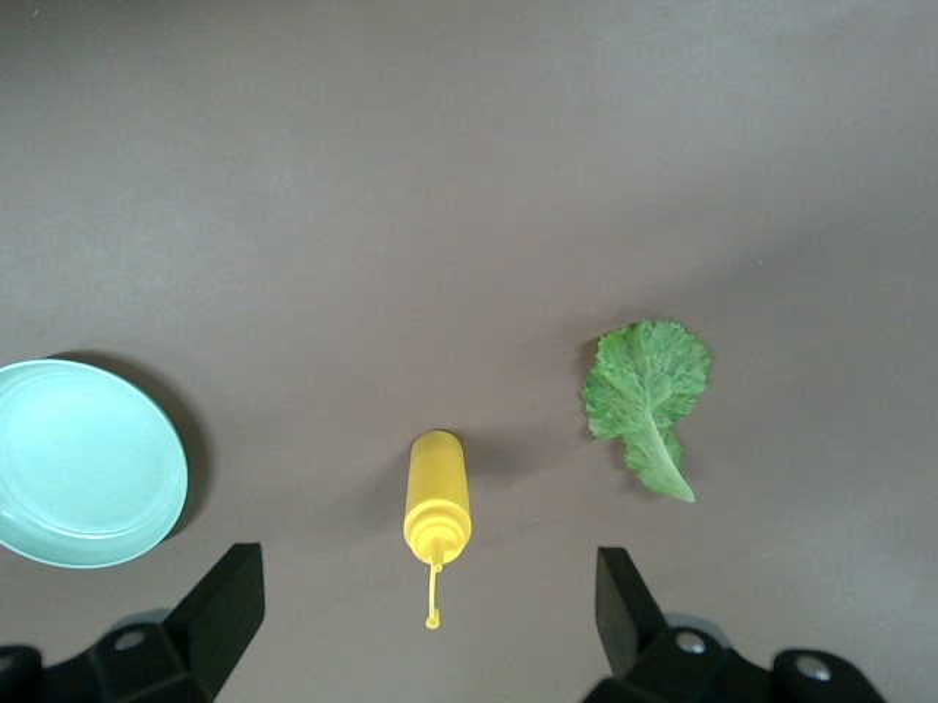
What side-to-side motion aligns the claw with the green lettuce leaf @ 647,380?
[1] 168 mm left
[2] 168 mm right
[2] 168 mm right
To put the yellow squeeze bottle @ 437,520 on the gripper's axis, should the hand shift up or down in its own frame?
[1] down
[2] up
[1] down
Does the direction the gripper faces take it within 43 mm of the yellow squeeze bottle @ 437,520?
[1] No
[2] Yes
[1] No
